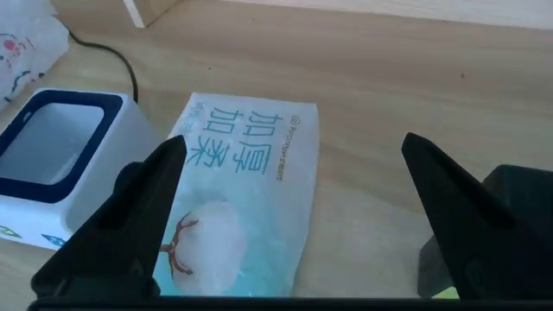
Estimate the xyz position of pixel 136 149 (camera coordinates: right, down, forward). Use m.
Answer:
(-0.112, -0.004, 0.227)

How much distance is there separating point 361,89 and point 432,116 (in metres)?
0.066

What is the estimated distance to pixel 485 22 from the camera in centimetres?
32.3

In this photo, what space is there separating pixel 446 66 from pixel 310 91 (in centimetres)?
13.9

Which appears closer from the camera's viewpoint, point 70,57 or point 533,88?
point 533,88

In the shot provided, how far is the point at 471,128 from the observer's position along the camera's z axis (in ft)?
0.758

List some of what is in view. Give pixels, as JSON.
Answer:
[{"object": "pack", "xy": [251, 199]}, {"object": "scanner", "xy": [52, 164]}]

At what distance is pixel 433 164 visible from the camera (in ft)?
0.339

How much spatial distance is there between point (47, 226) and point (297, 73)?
241mm

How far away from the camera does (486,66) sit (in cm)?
27.8

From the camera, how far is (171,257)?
0.160 m

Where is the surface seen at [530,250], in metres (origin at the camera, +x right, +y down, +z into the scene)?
(0.063, 0.024, 0.070)

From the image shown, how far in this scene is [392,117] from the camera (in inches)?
9.63

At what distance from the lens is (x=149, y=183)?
92 millimetres

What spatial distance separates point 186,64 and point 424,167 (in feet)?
0.941

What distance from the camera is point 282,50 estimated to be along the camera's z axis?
1.056ft
